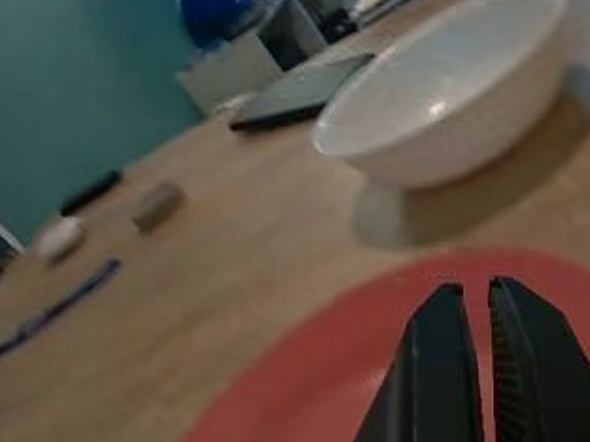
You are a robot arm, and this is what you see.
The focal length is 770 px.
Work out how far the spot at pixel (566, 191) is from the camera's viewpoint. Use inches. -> about 13.3 in
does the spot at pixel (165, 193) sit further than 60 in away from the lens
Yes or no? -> no
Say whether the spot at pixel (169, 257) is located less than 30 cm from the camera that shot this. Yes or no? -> no
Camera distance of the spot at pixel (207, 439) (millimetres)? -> about 336 mm
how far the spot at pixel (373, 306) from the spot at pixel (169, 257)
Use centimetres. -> about 29.9 cm
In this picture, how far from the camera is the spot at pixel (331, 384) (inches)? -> about 12.6 in
